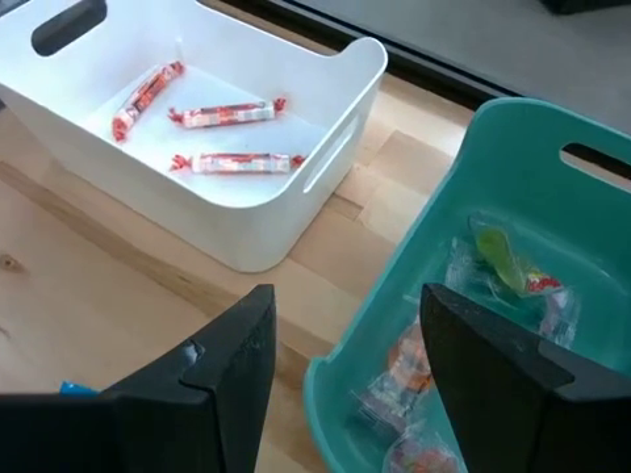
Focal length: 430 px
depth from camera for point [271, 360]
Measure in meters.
0.093
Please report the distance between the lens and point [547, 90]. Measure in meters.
1.663
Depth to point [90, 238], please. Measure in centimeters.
25.7
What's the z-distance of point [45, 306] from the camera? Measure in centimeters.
23.4
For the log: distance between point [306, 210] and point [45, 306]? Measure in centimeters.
15.2
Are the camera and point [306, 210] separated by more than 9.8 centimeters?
yes
